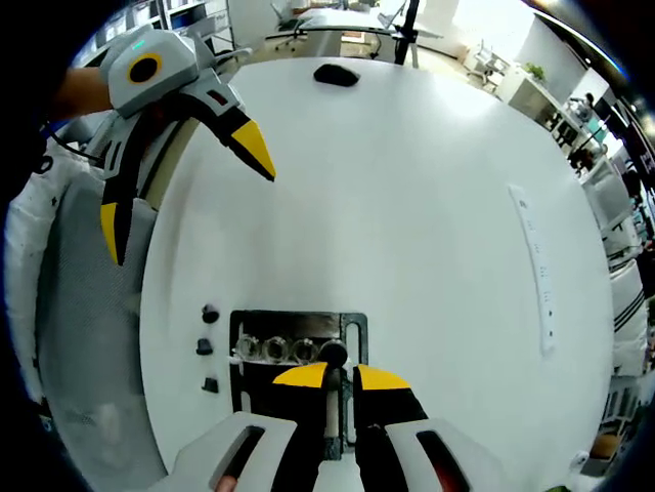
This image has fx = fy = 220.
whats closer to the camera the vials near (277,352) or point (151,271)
vials near (277,352)
